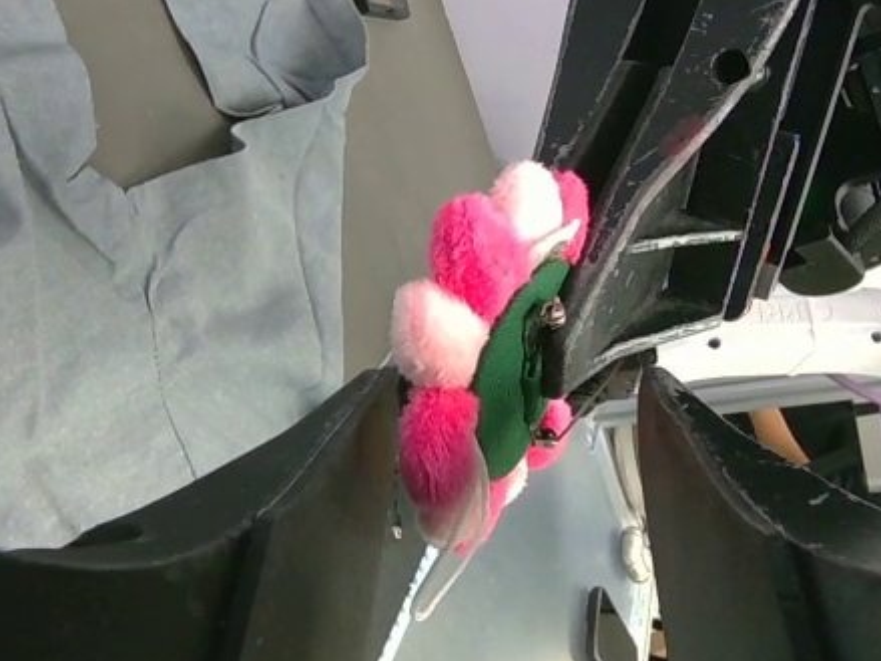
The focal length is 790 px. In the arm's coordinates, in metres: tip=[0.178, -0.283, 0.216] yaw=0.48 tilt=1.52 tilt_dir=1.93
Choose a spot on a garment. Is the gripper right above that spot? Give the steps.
Garment: at (77, 342)
Where the gripper would land: (512, 385)
Error right in the picture ~ 0.042 m (measured in the arm's xy plane; from this camera angle, the point appears left of the landing spot)
Error up in the picture ~ 0.072 m
Picture right, in the arm's axes = (cos(yaw), sin(yaw)) = (cos(0.48), sin(0.48)) = (0.887, 0.462)
Picture up, in the arm's axes = (-sin(yaw), cos(yaw)) = (-0.462, 0.887)
Move = error right * picture right + error up * picture up = 0.042 * (0.887, 0.462) + 0.072 * (-0.462, 0.887) = (0.004, 0.083) m
Goal = tip + move = (0.178, -0.283) + (0.004, 0.083) = (0.182, -0.200) m
Length of the move = sqrt(0.004**2 + 0.083**2) = 0.083 m
Lined up (within 0.02 m)? 0.083 >= 0.02, so no
